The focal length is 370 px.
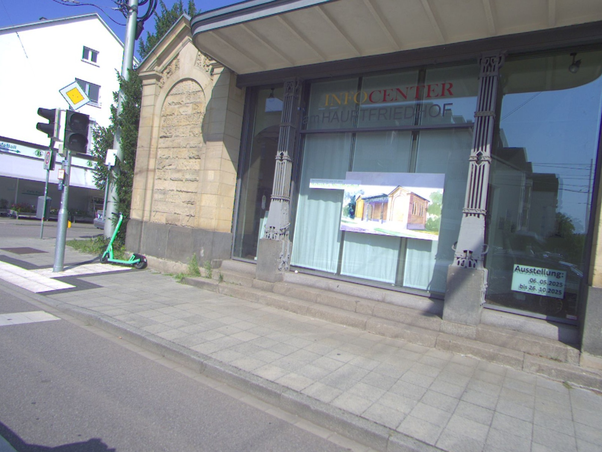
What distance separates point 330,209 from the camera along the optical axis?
695 centimetres

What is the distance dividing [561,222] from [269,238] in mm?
6683

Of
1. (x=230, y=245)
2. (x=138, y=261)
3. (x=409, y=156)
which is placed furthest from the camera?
(x=138, y=261)

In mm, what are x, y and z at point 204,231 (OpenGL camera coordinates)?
(-1943, -100, -7628)

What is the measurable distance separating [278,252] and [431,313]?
278cm

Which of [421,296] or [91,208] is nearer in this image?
[421,296]

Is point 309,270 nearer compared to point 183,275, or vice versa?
point 309,270

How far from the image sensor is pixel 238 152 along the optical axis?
787 centimetres

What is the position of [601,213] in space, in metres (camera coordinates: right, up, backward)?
(3.72, 0.15, -4.37)

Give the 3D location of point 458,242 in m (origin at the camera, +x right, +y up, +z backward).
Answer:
(2.43, -0.24, -5.57)

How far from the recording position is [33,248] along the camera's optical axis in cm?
1046

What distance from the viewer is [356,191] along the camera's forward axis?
21.1ft

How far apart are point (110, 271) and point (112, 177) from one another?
3.90 m

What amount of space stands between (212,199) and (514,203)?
6.05m

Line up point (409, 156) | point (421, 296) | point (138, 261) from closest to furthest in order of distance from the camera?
point (421, 296) < point (409, 156) < point (138, 261)

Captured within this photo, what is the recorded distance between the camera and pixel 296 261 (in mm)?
7258

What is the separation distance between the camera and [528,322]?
15.1 feet

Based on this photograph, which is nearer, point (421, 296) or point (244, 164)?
point (421, 296)

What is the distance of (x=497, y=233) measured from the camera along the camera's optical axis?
6.82 metres

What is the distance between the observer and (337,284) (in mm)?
6200

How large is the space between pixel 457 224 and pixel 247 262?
4156mm

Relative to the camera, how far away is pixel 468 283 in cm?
480

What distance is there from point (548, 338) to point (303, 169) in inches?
191
